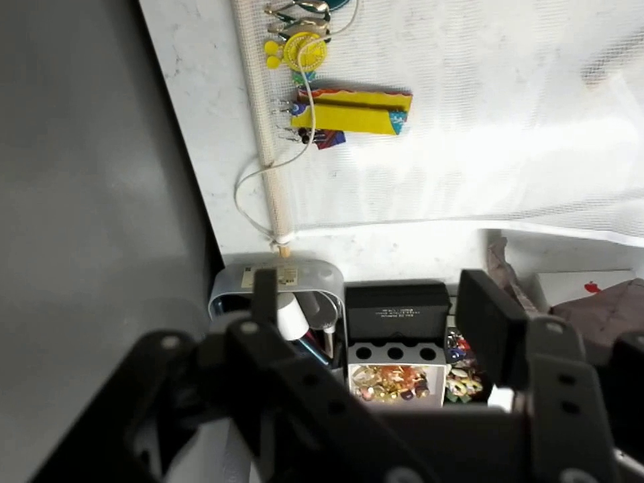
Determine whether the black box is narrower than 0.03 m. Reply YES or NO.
NO
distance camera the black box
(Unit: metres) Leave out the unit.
0.562
